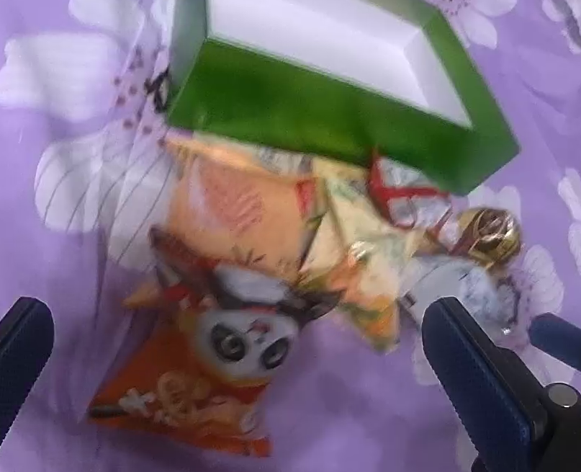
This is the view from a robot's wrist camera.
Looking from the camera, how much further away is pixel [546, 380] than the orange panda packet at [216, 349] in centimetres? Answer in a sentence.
From the viewpoint, pixel [546, 380] is farther than the orange panda packet at [216, 349] by approximately 17.9cm.
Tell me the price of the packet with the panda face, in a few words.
Can't tell from the photo.
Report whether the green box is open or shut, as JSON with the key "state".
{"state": "open"}
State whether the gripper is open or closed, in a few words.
It's open.
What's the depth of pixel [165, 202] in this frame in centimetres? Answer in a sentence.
From the viewpoint of this photo, pixel [165, 202] is 23.0cm away.
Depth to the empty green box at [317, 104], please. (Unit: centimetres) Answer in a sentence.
Relative to the camera, the empty green box at [317, 104] sits at a depth of 24.9cm.
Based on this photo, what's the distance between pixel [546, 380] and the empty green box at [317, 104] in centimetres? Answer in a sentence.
The distance separating pixel [546, 380] and the empty green box at [317, 104] is roughly 30.2cm.
